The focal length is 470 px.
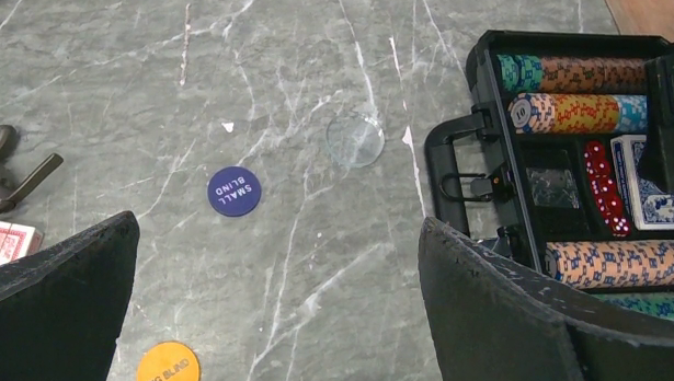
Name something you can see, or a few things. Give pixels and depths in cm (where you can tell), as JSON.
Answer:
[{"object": "open case", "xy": [492, 43], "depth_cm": 48.2}, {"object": "worktop", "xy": [161, 46], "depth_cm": 46.9}, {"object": "clear round disc", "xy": [354, 141]}, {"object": "blue SMALL BLIND button", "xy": [235, 192], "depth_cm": 42.5}, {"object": "black handle", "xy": [453, 176], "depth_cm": 44.6}, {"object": "orange BIG BLIND button", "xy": [167, 373], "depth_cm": 36.3}]

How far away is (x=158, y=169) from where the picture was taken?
42.3 centimetres

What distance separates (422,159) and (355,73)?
0.12 metres

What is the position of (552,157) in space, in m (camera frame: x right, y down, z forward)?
(0.214, -0.034, 0.489)

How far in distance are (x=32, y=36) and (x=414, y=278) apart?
445mm

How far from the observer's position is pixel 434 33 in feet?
1.76

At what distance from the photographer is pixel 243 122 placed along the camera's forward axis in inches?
17.90

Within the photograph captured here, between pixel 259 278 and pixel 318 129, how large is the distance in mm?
156

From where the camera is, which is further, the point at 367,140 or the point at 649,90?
the point at 367,140

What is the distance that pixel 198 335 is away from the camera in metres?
0.38

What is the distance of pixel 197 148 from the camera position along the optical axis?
43.6cm

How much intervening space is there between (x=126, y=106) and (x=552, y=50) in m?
0.43

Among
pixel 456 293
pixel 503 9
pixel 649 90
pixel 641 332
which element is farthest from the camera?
pixel 503 9

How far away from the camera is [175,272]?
0.39 meters

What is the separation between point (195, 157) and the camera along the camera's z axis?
43.3 cm

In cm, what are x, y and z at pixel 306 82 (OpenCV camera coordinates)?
(-3.2, -11.1, 48.3)

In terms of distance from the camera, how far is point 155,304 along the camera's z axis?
0.38 m

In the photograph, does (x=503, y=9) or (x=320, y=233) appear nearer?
(x=320, y=233)
